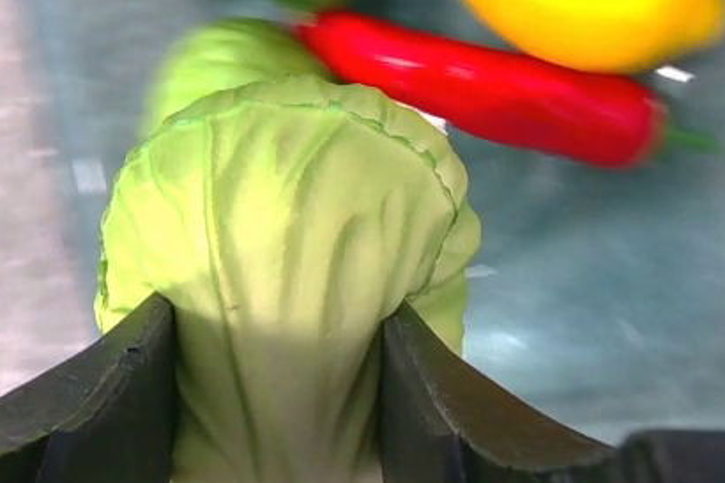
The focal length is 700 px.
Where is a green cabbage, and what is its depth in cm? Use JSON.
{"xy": [287, 207], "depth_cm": 12.6}
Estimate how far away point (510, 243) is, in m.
0.272
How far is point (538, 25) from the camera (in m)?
0.210
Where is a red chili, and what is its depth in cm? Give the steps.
Pixel: (511, 99)
Edge pixels: (469, 132), (489, 48)
Span in the image = √((489 - 469)² + (132 - 48)²) = 86 px
Actual span ≈ 2.9 cm
Distance = focal length × actual span / span in the image = 700 × 2.9 / 86 = 23.6 cm
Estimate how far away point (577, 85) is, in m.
0.222
